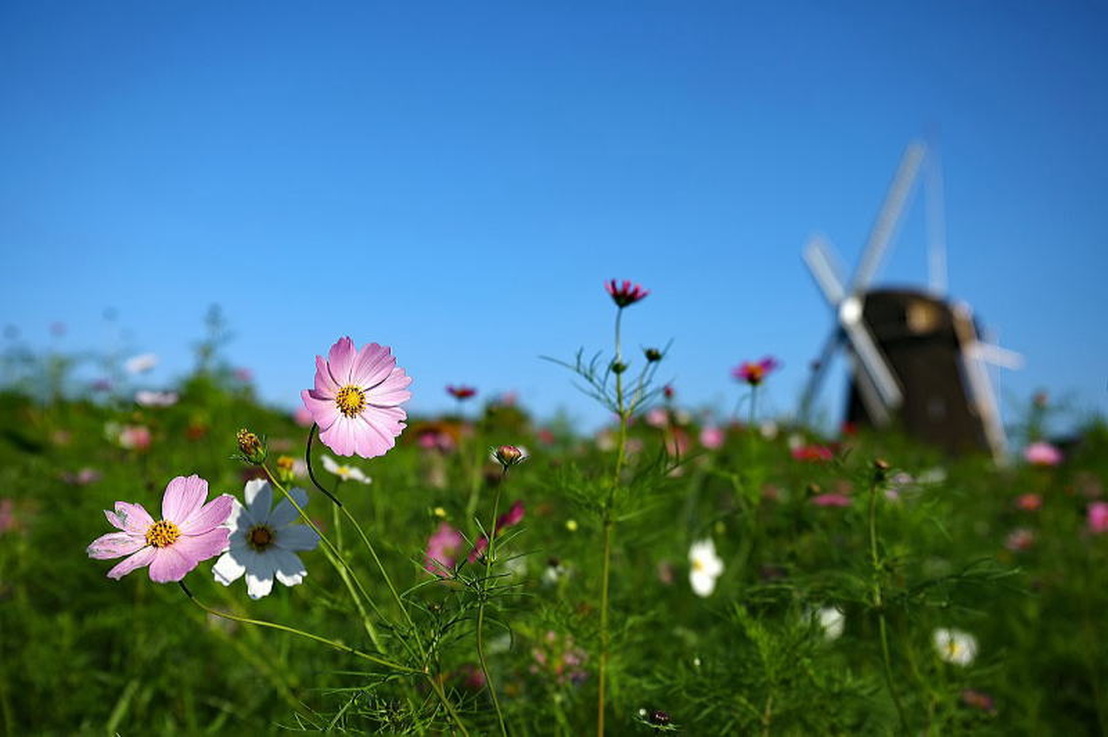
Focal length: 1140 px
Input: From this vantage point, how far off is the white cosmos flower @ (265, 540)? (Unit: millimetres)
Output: 644 millimetres.
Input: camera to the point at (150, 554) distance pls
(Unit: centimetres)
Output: 56.1 centimetres.
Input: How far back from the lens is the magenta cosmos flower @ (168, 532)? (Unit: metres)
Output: 0.569 metres.
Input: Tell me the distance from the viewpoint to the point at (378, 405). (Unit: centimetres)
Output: 59.2 centimetres.
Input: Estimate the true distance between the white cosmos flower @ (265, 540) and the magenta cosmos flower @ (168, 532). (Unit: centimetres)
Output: 8.2 centimetres.
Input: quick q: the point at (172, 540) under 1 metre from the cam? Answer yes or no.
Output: Yes.
